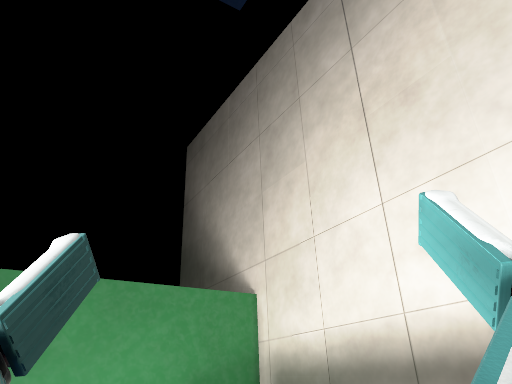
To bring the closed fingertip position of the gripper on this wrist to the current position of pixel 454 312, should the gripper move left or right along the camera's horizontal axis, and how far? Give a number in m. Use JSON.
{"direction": "right", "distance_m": 0.731}

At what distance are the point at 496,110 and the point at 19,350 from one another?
1.683m

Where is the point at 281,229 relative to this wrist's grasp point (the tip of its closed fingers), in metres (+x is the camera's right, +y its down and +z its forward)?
(0.166, 0.221, 2.313)

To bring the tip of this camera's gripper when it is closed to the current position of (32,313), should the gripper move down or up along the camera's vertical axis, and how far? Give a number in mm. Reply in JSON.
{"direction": "down", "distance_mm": 21}

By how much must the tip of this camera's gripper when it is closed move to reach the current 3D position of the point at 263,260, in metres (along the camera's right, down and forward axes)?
(0.052, 0.438, 2.415)

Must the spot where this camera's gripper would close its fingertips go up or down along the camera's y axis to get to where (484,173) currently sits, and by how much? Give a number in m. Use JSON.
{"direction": "up", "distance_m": 0.089}

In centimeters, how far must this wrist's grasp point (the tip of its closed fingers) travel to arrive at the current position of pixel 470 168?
155.7

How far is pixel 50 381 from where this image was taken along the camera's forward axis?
5.853 ft

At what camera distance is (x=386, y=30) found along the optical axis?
2.049 meters

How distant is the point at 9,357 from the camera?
12.3 cm

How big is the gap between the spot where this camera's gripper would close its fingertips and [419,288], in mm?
1583

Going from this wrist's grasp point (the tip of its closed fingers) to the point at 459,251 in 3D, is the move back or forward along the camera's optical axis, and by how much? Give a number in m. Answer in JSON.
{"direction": "back", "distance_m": 0.041}

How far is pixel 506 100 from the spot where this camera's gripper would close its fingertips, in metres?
1.597

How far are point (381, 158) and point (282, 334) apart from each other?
1.150 meters

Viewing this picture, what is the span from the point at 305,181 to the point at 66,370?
1604mm

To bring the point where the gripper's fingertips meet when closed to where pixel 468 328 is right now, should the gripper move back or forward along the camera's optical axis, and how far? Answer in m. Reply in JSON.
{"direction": "forward", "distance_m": 1.194}

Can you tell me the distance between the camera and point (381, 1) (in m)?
2.132

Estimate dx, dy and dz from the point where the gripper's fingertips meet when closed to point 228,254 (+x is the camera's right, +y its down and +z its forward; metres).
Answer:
(-0.214, 0.470, 2.861)

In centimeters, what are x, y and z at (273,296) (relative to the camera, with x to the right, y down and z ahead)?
(10.9, 65.0, 240.2)

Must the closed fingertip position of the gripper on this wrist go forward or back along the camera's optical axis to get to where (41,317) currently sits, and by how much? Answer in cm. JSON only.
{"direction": "back", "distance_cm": 3.5}
